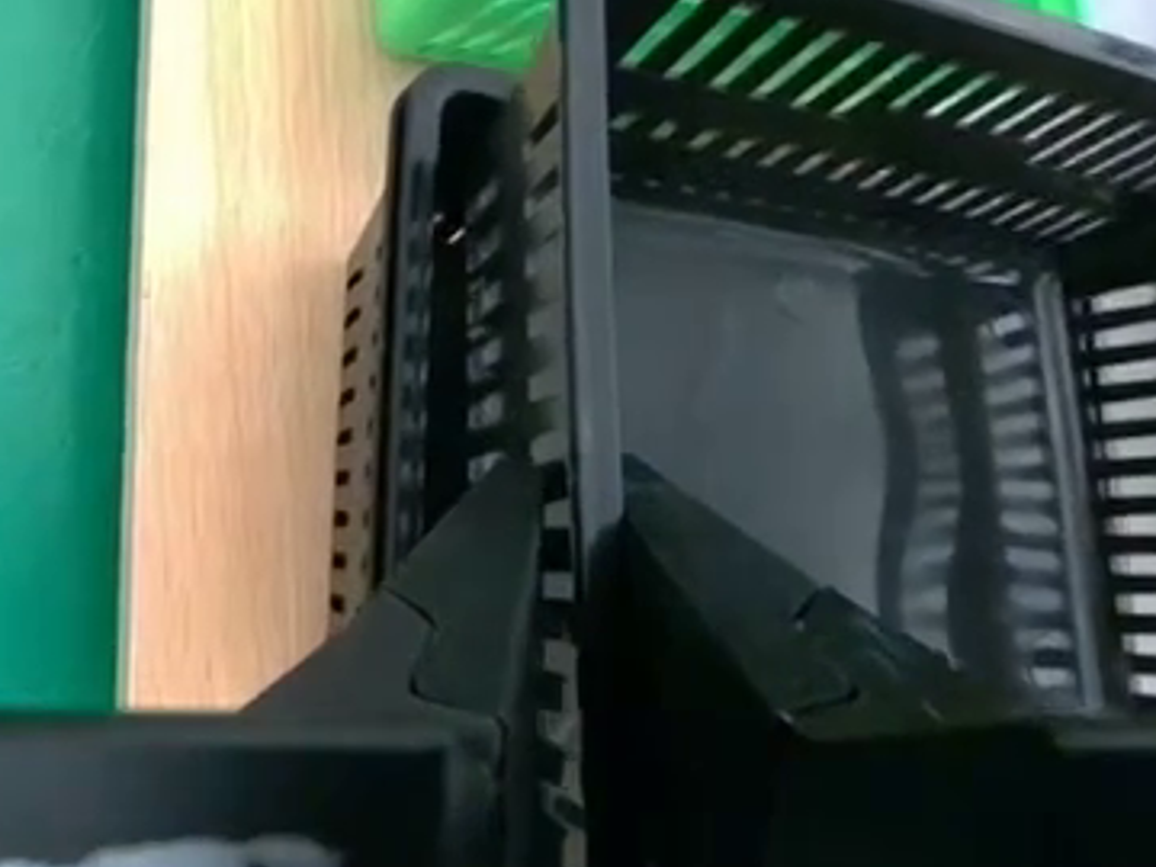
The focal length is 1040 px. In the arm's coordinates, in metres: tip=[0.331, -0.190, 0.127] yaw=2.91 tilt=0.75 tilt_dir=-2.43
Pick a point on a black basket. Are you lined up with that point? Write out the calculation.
Black basket: pixel (412, 454)
Going straight down, the gripper lands at: (338, 516)
Error right in the image ≈ -0.004 m
Error up in the image ≈ 0.007 m
Image right, in the arm's axes = (cos(yaw), sin(yaw)) = (cos(2.91), sin(2.91)) = (-0.973, 0.230)
Image up, in the arm's axes = (-sin(yaw), cos(yaw)) = (-0.230, -0.973)
Move = error right × image right + error up × image up = -0.004 × (-0.973, 0.230) + 0.007 × (-0.230, -0.973) = (0.002, -0.008) m
New position = tip + move = (0.331, -0.190) + (0.002, -0.008) = (0.333, -0.198) m
Distance to move = √(0.002² + (-0.008)²) = 0.008 m
Lined up (within 0.02 m)? 0.008 < 0.02, so yes
